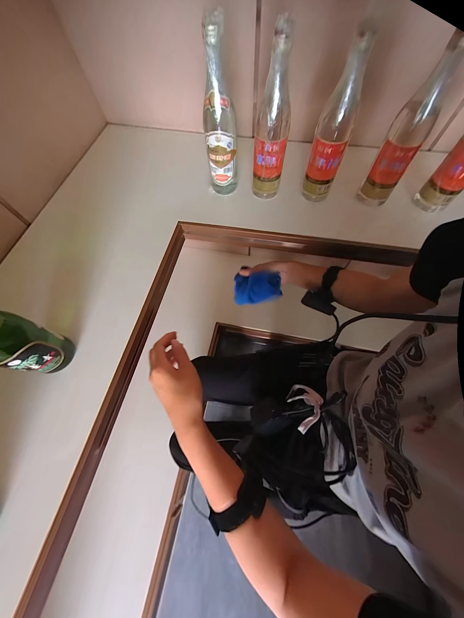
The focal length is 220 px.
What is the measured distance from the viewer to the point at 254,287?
55.6cm

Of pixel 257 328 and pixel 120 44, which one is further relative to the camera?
pixel 257 328

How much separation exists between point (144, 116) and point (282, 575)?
101.0 cm

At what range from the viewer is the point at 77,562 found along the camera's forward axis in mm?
781

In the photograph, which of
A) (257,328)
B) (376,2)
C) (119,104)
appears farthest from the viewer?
(257,328)

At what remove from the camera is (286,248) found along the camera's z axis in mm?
539

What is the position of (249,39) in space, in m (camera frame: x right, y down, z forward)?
(0.034, -0.539, 0.442)

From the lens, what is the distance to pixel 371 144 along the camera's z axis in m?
0.610

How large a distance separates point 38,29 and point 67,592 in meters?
1.592

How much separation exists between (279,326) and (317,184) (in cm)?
57.1

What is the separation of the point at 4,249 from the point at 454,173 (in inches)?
38.55

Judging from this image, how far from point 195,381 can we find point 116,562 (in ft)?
3.612

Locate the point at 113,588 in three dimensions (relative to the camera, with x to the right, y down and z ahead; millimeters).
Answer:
(-452, 1063, 842)

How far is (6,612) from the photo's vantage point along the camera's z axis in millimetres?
394

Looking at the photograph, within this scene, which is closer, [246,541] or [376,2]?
[246,541]

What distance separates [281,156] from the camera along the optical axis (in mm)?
464

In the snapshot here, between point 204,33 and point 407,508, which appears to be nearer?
point 407,508

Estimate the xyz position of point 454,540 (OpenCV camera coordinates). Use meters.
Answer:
(0.153, 0.160, 0.153)

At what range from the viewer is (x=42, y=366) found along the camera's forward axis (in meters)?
0.346

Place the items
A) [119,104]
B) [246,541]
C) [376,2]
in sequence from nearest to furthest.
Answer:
[246,541]
[376,2]
[119,104]

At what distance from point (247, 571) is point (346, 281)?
45.4cm

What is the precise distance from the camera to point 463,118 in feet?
1.733

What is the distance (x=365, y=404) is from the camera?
0.273 metres
